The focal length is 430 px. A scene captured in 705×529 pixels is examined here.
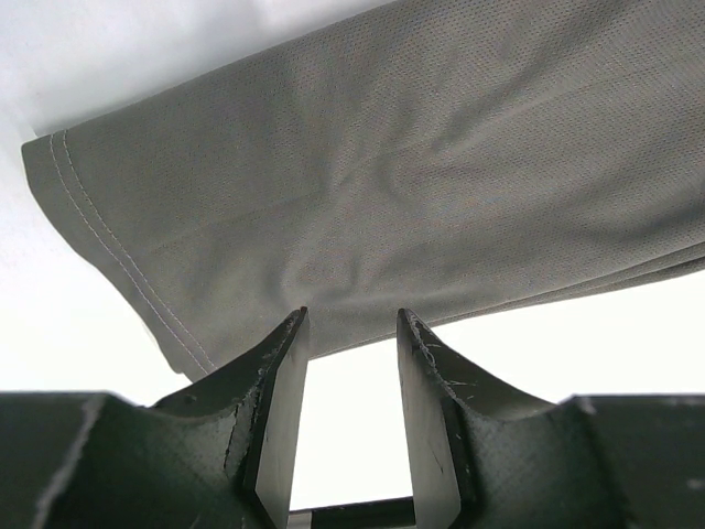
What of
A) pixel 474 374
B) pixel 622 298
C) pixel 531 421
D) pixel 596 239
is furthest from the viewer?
pixel 622 298

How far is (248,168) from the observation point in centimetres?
18.7

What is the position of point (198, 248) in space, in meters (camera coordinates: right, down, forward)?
(-0.075, -0.009, 0.205)

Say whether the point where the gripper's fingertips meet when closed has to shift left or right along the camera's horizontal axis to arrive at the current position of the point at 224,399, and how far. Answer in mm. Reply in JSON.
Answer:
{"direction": "left", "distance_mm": 21}

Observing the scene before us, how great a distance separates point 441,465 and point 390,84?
14.3 cm

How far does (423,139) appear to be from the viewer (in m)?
0.183

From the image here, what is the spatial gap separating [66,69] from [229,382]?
0.164 meters

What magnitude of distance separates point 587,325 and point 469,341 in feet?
0.218

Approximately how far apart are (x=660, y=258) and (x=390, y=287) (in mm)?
132

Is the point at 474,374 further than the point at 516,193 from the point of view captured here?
No

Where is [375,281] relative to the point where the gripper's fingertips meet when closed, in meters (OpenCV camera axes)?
(0.011, -0.011, 0.071)

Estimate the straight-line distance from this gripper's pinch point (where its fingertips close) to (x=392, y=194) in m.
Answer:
0.072

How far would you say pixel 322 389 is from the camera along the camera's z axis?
0.885 feet

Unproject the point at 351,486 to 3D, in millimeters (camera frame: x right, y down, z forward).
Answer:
(-3, 168, 329)

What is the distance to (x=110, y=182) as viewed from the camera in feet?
0.604

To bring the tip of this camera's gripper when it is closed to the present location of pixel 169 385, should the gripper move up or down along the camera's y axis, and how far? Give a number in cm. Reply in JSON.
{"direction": "down", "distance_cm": 5.6}

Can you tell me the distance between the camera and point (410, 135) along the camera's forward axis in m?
0.182

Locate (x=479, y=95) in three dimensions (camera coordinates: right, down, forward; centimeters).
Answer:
(5.0, -7.0, 17.3)

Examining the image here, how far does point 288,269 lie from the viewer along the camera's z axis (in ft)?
0.710

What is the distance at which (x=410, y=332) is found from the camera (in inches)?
4.80

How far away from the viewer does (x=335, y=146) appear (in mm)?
183

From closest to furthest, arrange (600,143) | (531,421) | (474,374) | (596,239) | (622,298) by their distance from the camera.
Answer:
(531,421) → (474,374) → (600,143) → (596,239) → (622,298)

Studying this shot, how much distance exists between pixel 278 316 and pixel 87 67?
0.140m

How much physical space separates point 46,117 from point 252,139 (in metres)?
0.091

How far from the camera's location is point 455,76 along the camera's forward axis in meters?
0.169

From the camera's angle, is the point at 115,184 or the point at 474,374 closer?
the point at 474,374
